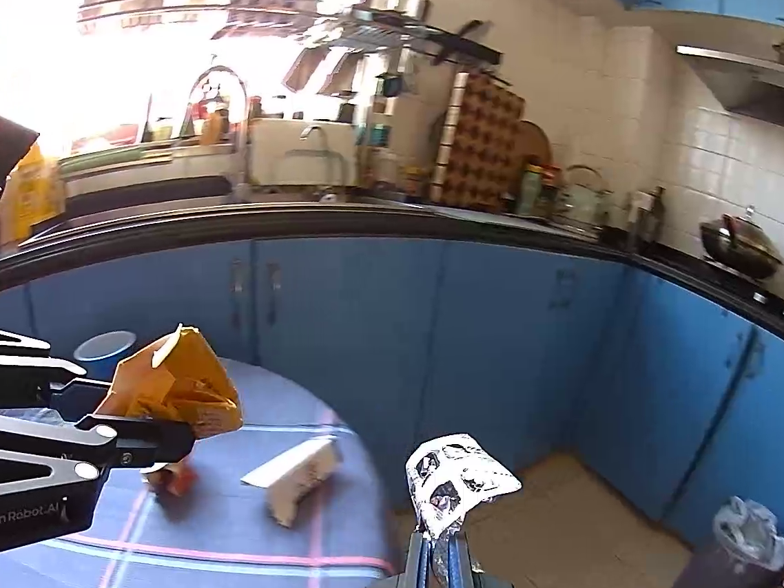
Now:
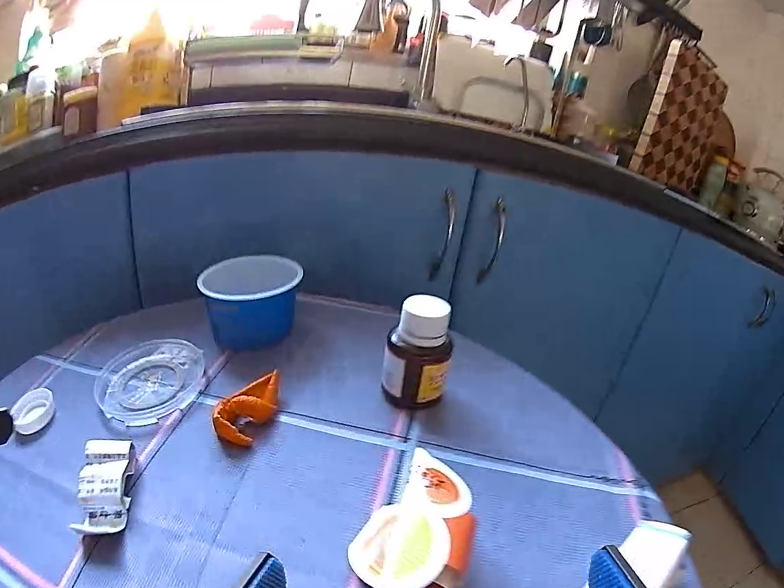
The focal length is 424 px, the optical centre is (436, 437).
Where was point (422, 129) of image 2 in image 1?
[211, 221]
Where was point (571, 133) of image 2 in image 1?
[376, 180]
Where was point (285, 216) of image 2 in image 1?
[129, 302]
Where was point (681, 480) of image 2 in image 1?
[540, 463]
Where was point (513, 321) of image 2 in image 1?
[309, 348]
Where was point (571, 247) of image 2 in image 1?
[342, 281]
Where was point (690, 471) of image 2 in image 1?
[549, 454]
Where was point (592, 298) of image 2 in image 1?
[373, 317]
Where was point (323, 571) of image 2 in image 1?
[132, 485]
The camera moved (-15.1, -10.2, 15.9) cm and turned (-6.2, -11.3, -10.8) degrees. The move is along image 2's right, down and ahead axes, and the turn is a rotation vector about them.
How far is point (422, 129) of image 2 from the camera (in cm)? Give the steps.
Same point in image 1: (211, 221)
Lens distortion: too large to triangulate
Depth by eye: about 35.3 cm
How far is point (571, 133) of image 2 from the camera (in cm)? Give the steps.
Same point in image 1: (376, 180)
Lens distortion: too large to triangulate
Depth by eye: about 79.7 cm
